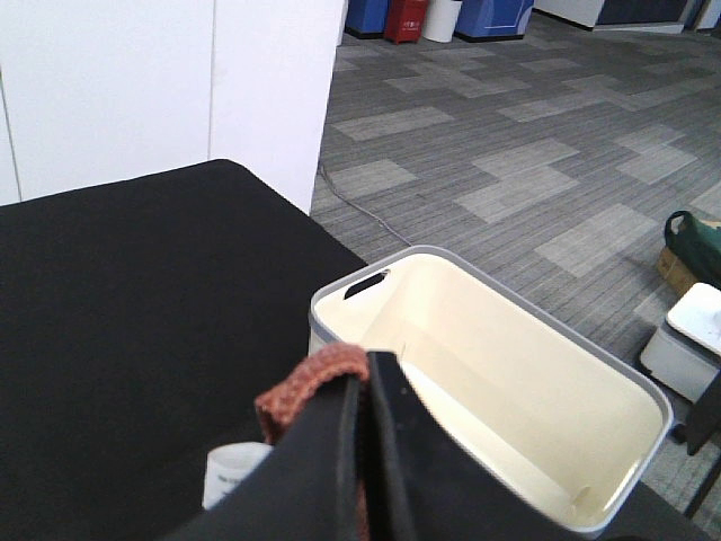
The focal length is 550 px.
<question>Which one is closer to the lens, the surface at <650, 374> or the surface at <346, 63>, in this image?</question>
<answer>The surface at <650, 374> is the nearer one.</answer>
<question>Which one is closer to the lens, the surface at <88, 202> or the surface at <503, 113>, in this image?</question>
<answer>The surface at <88, 202> is the nearer one.</answer>
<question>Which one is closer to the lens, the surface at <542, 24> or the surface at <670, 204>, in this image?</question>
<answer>The surface at <670, 204> is the nearer one.</answer>
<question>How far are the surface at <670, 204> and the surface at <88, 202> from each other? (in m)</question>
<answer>approx 3.15 meters</answer>
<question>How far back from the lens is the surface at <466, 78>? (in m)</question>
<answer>The depth is 4.52 meters.</answer>
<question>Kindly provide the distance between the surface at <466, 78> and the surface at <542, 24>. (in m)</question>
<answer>Approximately 2.90 meters.</answer>
